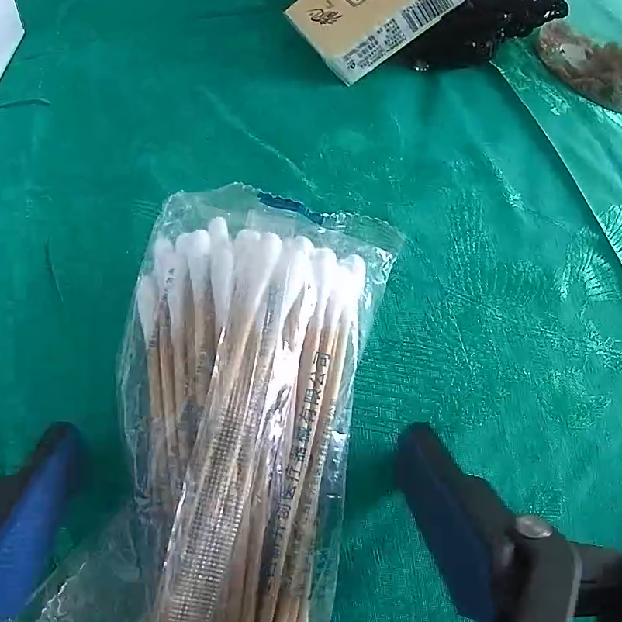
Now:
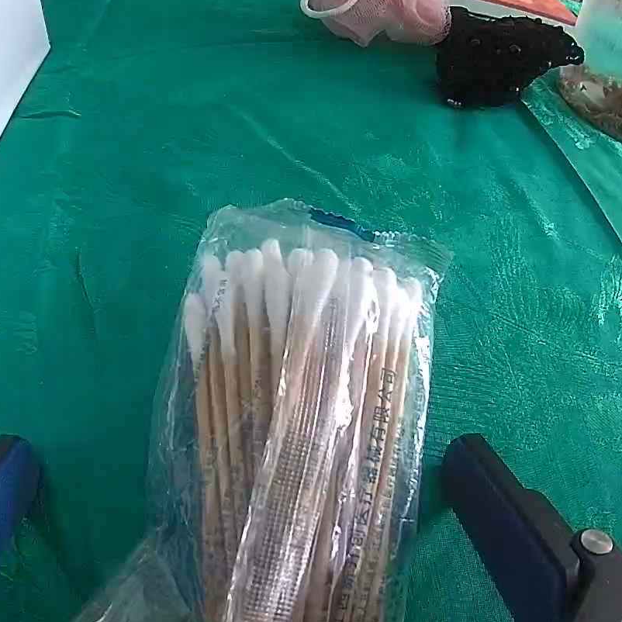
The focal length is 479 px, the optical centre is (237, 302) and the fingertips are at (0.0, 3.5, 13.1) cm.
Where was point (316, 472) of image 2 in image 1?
[248, 452]
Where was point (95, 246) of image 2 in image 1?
[64, 235]
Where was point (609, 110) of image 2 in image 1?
[589, 74]
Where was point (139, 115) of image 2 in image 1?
[108, 99]
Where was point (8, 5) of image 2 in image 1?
out of view
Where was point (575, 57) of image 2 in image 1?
[553, 20]
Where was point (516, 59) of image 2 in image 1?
[490, 24]
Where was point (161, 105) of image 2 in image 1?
[131, 87]
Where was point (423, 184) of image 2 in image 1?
[384, 157]
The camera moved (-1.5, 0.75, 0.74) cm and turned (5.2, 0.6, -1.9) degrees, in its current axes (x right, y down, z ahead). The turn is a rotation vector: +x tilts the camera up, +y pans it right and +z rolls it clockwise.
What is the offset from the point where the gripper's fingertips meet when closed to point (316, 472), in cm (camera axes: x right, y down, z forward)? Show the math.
In image 1: (248, 452)
Lens distortion: small
With the camera's turn undone = (248, 452) rotated by (-5.2, -0.6, 1.9) degrees = (237, 501)
Disparity in x = 237 - 316 = -79 px
Pixels from centre = 237 - 237 = 0 px
Depth = (focal length * move right - pixels from centre * move ahead) / disparity = (479 * (-1.5) - 0 * 0.74) / (-79) = (-718.5 - 0) / (-79) = -718.5 / (-79) = 9.1 cm
Right of the camera ~ 1.6 cm
Down from the camera ~ 3.4 cm
From the fingertips = (right, down, depth) - fingertips = (1.6, 3.4, 9.1) - (0.0, 3.5, 13.1) = (1.6, -0.1, -4.0) cm
Would closing now pinch that exact spot? maybe
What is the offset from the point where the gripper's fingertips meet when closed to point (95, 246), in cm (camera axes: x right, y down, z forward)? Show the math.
In image 1: (64, 235)
Lens distortion: too large to triangulate
Depth by eye ~ 15.0 cm
Right of the camera ~ -4.6 cm
Down from the camera ~ -1.8 cm
From the fingertips = (right, down, depth) - fingertips = (-4.6, -1.8, 15.0) - (0.0, 3.5, 13.1) = (-4.6, -5.3, 1.9) cm
Would closing now pinch that exact spot? no
